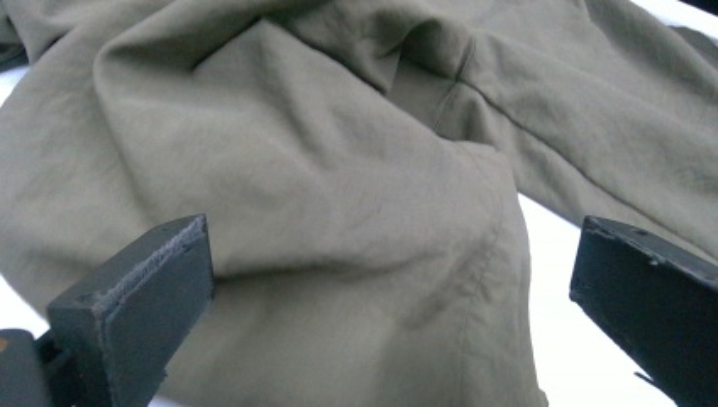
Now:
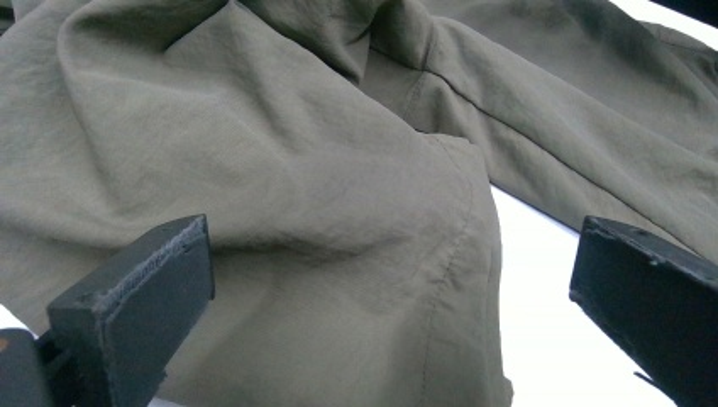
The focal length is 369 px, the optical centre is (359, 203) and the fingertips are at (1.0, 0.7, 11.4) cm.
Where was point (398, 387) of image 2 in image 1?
[433, 399]
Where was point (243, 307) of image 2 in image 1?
[279, 324]
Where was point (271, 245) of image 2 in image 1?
[309, 267]
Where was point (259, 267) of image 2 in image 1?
[297, 286]
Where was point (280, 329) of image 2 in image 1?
[317, 346]
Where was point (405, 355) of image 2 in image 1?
[441, 369]
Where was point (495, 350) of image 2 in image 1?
[529, 362]
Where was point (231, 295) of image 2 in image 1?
[268, 313]
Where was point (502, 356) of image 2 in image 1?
[535, 368]
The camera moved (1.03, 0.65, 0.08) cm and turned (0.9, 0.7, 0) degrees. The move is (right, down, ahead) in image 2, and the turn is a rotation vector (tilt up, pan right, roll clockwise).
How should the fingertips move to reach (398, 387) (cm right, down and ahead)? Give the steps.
Same point in image 1: (433, 399)
Lens distortion: small
Corrected for the turn = (433, 399) rotated by (-0.9, -0.7, 0) degrees = (429, 406)
Parallax in x = 429 - 398 = 31 px
Pixels from centre = 429 - 359 = 70 px
Depth = (focal length * move right - pixels from centre * move ahead) / parallax = (369 * 1.03 - 70 * 0.08) / 31 = (380.07 - 5.6) / 31 = 374.47 / 31 = 12.1 cm
Right of the camera = (x - centre x) * depth / focal length = (398 - 359) * 12.1 / 369 = 1.3 cm
Down from the camera = (y - centre y) * depth / focal length = (387 - 203) * 12.1 / 369 = 6.0 cm
Offset = (right, down, depth) - fingertips = (1.3, 6.0, 12.1) - (1.0, 0.7, 11.4) = (0.3, 5.3, 0.7) cm
Would the fingertips close on that exact spot? no
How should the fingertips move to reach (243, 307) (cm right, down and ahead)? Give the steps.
Same point in image 1: (279, 324)
Lens distortion: small
Corrected for the turn = (279, 324) rotated by (-0.9, -0.7, 0) degrees = (274, 331)
Parallax in x = 274 - 243 = 31 px
Pixels from centre = 274 - 359 = -85 px
Depth = (focal length * move right - pixels from centre * move ahead) / parallax = (369 * 1.03 - (-85) * 0.08) / 31 = (380.07 - (-6.8)) / 31 = 386.87 / 31 = 12.5 cm
Right of the camera = (x - centre x) * depth / focal length = (243 - 359) * 12.5 / 369 = -3.9 cm
Down from the camera = (y - centre y) * depth / focal length = (307 - 203) * 12.5 / 369 = 3.5 cm
Offset = (right, down, depth) - fingertips = (-3.9, 3.5, 12.5) - (1.0, 0.7, 11.4) = (-4.9, 2.8, 1.1) cm
Would the fingertips close on that exact spot? no
